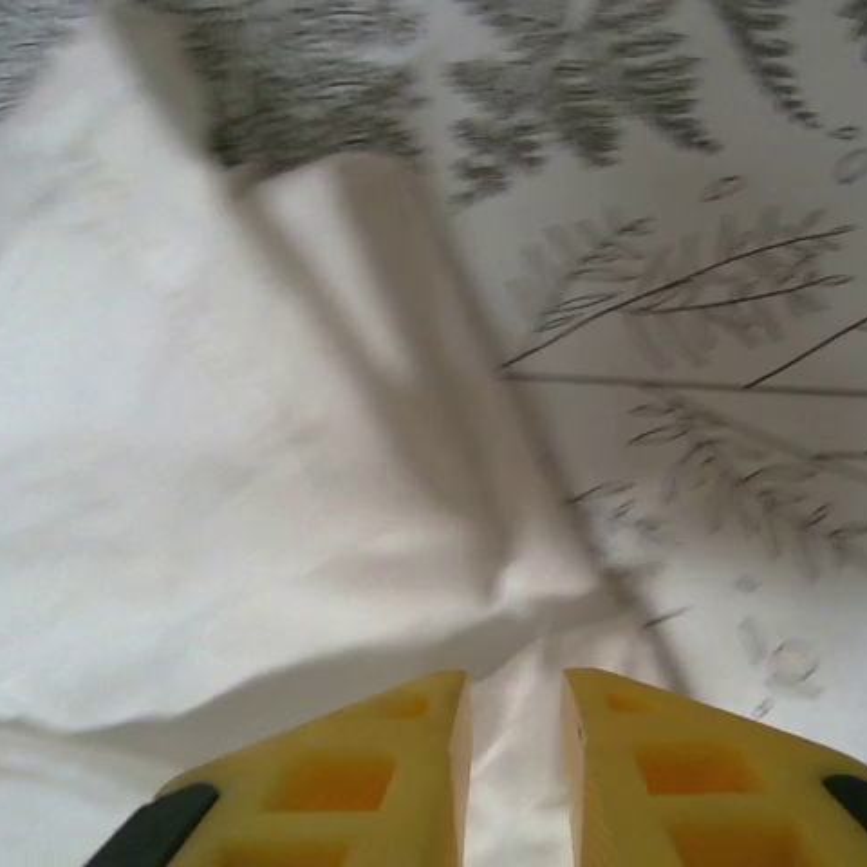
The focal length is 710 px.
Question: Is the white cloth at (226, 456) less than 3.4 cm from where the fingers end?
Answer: no

